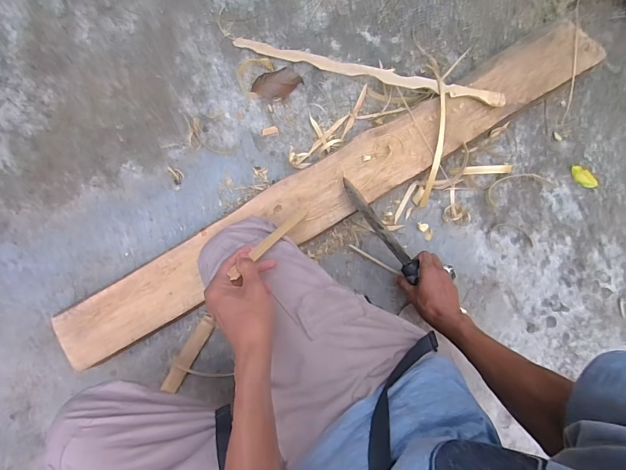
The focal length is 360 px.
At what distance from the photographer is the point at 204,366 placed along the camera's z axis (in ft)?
2.30

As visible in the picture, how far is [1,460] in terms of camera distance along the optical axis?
69.9 centimetres

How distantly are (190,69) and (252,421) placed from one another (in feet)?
2.23

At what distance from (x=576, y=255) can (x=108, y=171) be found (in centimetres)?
93.6

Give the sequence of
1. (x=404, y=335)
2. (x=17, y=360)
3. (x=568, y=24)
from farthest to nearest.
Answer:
(x=17, y=360), (x=568, y=24), (x=404, y=335)

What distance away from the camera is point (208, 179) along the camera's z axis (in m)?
0.72

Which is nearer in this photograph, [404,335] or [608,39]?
[404,335]

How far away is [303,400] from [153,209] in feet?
1.62

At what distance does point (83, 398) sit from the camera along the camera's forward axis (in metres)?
0.50

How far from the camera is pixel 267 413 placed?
365mm

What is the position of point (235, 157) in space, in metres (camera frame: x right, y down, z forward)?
(-0.156, -0.157, 0.729)

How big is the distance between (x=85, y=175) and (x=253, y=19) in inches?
18.36

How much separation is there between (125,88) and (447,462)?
823 mm

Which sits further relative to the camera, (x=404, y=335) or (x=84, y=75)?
(x=84, y=75)

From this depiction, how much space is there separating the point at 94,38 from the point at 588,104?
100.8 centimetres

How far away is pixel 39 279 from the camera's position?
72.2 cm

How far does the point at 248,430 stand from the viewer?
34.7cm

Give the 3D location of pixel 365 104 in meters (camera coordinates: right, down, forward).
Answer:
(0.106, -0.261, 0.723)

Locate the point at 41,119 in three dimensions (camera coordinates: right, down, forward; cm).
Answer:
(-56.1, -23.8, 74.5)

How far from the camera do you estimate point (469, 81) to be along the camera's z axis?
2.206 feet

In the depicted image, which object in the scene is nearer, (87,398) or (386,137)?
(87,398)

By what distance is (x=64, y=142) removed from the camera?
741mm

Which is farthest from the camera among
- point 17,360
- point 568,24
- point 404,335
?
point 17,360
